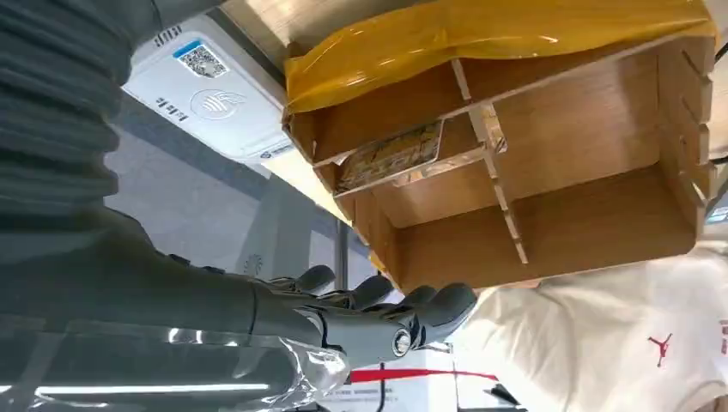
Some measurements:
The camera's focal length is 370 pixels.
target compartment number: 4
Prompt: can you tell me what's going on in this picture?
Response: a dark robotic hand is next to a divided wooden box, with a white device on one side and some cream fabric with a red logo on the other.

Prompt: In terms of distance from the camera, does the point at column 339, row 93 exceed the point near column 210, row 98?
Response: No

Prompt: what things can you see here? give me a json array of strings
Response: ["black robotic hand", "wooden box with compartments", "yellow plastic wrap", "white device with a qr code", "cream fabric with a red logo"]

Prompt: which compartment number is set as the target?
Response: the target is compartment number 4.

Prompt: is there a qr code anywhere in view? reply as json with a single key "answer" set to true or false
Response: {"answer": true}

